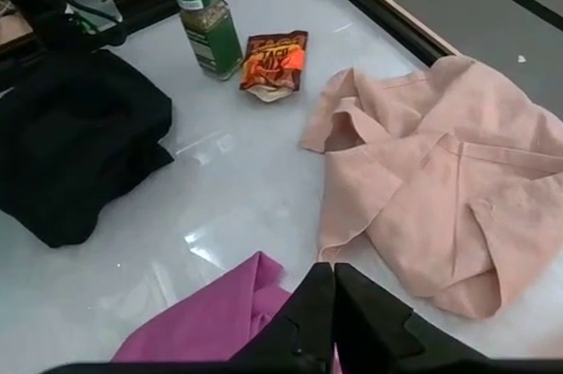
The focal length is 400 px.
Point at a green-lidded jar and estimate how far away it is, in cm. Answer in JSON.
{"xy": [206, 15], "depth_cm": 41.3}
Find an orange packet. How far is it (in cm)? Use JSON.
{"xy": [273, 65], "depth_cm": 46.6}
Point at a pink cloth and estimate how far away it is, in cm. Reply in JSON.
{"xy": [460, 168], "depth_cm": 37.2}
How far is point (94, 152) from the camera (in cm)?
36.3
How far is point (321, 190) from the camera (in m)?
0.393
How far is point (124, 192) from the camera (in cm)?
41.5
